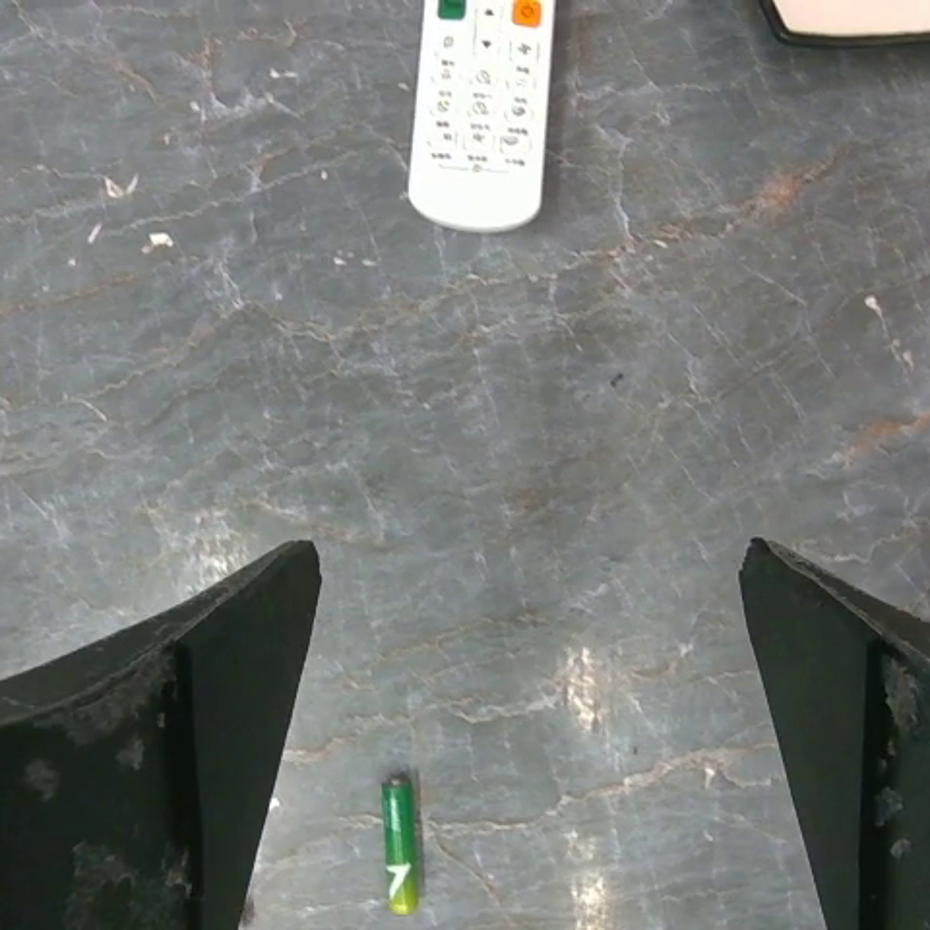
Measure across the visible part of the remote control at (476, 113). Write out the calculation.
Actual size ≈ 4.6 cm
Edges: (415, 109), (546, 118)
Size in the image = √((546 − 415)² + (118 − 109)²) = 131 px
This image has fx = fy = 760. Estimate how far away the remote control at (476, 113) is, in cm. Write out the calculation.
Depth = focal length × actual size / size in the image = 760 × 4.6 / 131 = 26.7 cm
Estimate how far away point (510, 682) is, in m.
0.271
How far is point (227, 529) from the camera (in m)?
0.267
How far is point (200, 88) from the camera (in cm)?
27.6
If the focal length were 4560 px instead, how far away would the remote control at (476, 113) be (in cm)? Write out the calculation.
Depth = focal length × actual size / size in the image = 4560 × 4.6 / 131 = 160.1 cm
